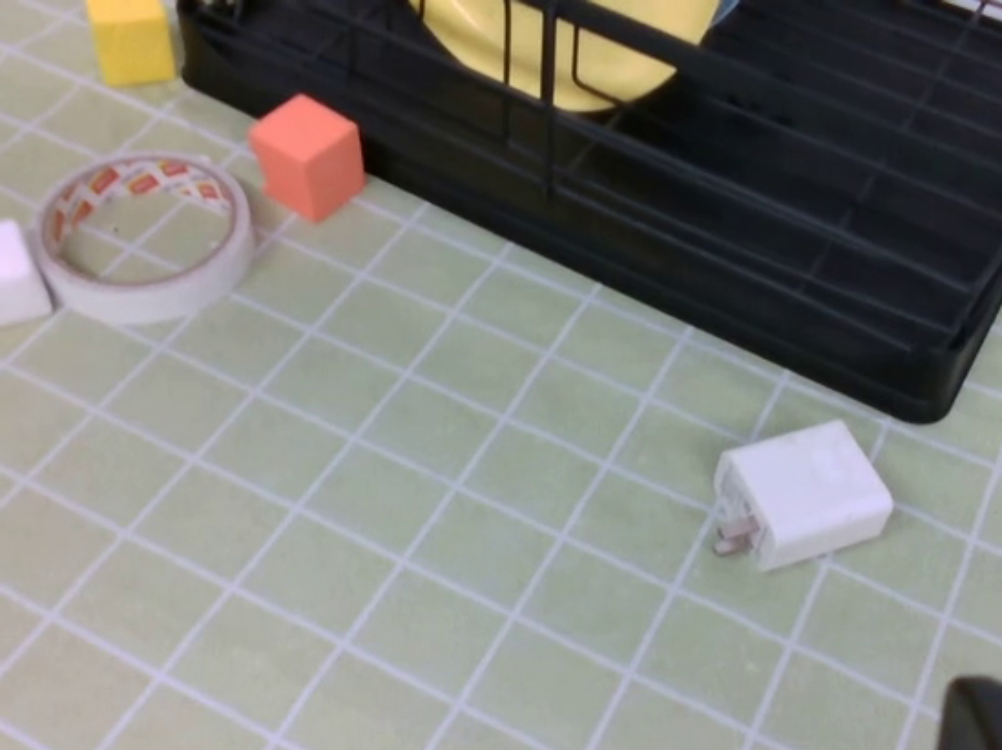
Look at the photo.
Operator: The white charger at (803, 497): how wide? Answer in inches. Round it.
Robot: Approx. 3 inches.
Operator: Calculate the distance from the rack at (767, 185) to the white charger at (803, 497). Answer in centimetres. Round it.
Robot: Approx. 19 centimetres.
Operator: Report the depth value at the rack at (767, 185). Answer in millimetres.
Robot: Approx. 553 millimetres.
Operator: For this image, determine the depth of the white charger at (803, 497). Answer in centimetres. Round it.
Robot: Approx. 44 centimetres.
